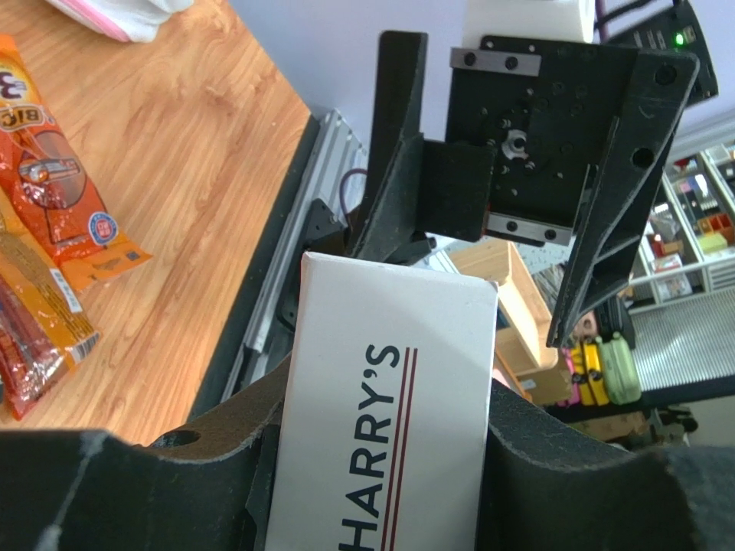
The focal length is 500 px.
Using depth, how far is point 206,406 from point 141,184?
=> Roughly 0.383 m in a straight line.
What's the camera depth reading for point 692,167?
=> 4.236 m or so.
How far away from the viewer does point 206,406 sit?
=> The camera is 0.097 m from point 206,406.
